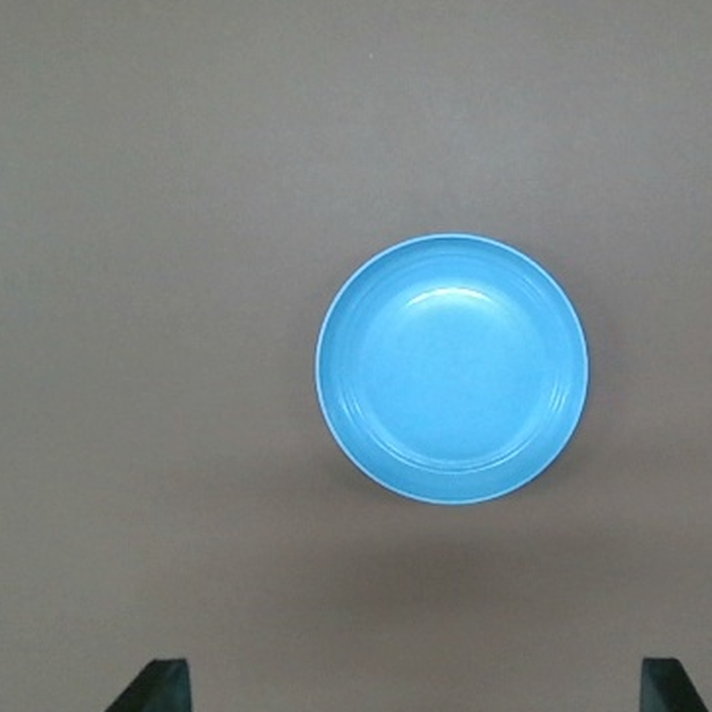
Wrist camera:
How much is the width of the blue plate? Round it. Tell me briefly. 20 cm
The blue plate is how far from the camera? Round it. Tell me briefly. Close to 57 cm.
